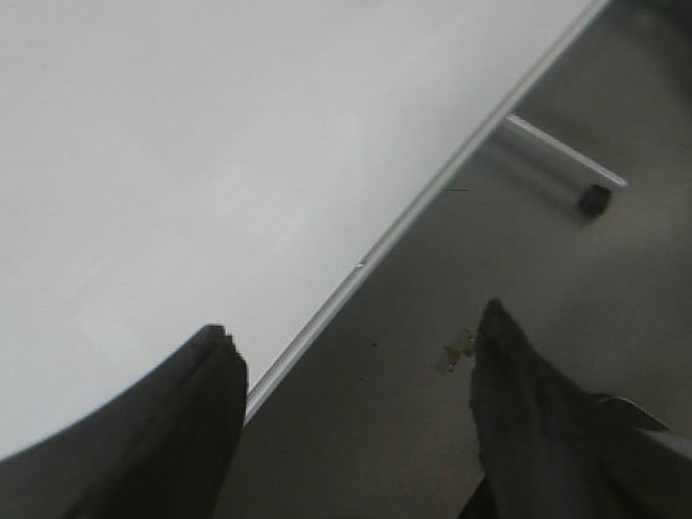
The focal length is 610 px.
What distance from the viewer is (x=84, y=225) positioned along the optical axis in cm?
34.2

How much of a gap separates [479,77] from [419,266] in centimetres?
70.4

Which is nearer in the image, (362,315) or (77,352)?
(77,352)

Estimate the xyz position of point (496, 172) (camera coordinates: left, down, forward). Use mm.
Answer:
(-319, -183, 1281)

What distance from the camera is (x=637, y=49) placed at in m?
1.396

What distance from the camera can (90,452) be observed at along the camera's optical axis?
7.7 centimetres

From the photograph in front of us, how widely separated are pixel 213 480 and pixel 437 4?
16.91 inches

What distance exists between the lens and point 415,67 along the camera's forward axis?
0.466 metres

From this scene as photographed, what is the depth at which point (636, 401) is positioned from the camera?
43.01 inches

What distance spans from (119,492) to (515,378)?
60 mm

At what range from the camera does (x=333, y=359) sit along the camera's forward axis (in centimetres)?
113.8

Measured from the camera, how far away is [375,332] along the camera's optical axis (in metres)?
1.156

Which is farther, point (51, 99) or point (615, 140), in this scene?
point (615, 140)

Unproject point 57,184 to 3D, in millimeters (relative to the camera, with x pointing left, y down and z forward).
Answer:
(152, -40, 327)

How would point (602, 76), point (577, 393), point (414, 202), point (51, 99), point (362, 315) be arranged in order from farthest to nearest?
point (602, 76) > point (362, 315) > point (414, 202) > point (51, 99) > point (577, 393)

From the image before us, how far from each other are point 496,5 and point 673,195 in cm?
93.0

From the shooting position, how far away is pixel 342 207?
1.524 feet

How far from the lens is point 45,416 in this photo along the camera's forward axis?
361 mm

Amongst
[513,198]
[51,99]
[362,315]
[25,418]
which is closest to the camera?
[51,99]

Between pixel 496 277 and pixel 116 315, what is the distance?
927 mm

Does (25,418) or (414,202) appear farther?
(414,202)

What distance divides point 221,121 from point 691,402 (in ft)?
3.420

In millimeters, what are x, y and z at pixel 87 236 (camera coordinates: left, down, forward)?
(144, -13, 346)
